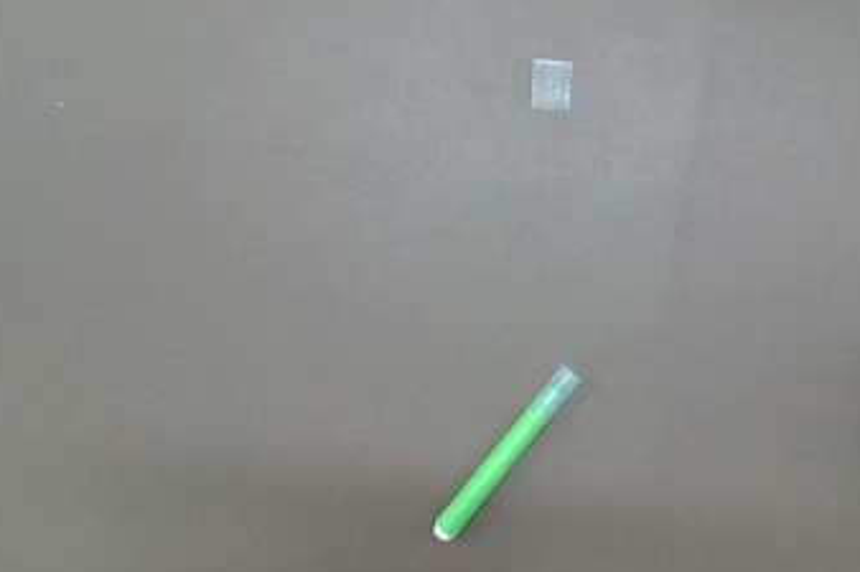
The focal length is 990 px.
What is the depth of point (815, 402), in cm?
61.6
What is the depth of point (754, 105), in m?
0.60
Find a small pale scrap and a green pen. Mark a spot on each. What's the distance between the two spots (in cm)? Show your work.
Small pale scrap: at (553, 74), depth ≈ 60.2 cm
Green pen: at (566, 380), depth ≈ 61.1 cm
Gap in the image plane ≈ 18.7 cm
Depth gap = 61.1 - 60.2 = 0.9 cm
Total distance = sqrt(gap in the image plane^2 + depth gap^2) = sqrt(18.7^2 + 0.9^2) = 18.7 cm
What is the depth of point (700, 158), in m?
0.61
